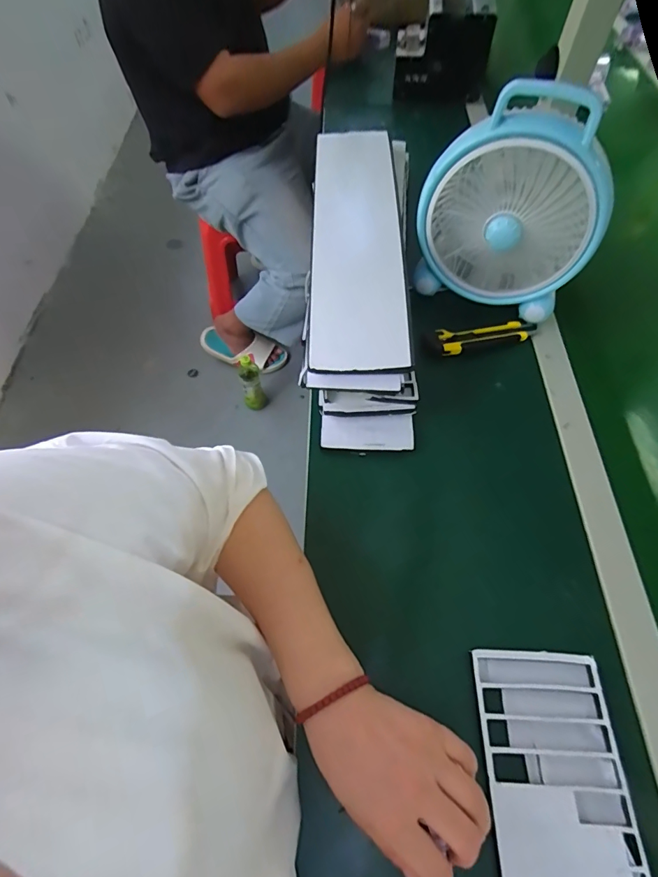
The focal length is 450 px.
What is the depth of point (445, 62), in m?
0.89
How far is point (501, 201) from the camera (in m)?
0.49
